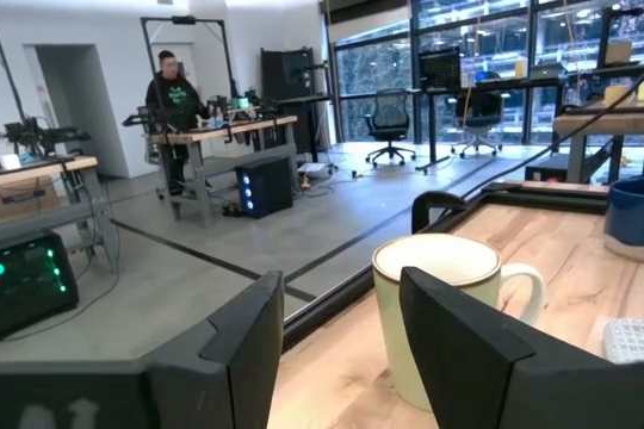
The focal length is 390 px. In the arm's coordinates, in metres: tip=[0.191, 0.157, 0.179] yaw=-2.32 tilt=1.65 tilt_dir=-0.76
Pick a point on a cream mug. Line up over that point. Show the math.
Cream mug: pixel (458, 260)
Where the gripper would land: below the image
Offset right in the image ≈ 0.097 m
Offset up in the image ≈ 0.167 m
Image right, in the arm's axes = (cos(yaw), sin(yaw)) = (cos(-2.32), sin(-2.32)) = (-0.681, -0.732)
Image up, in the arm's axes = (-sin(yaw), cos(yaw)) = (0.732, -0.681)
Move = offset right × image right + offset up × image up = 0.097 × (-0.681, -0.732) + 0.167 × (0.732, -0.681) = (0.056, -0.185) m
Goal = tip + move = (0.191, 0.157) + (0.056, -0.185) = (0.247, -0.028) m
Distance to move = √(0.056² + (-0.185)²) = 0.193 m
Lined up to begin with (within 0.02 m)? 0.193 ≥ 0.02, so no
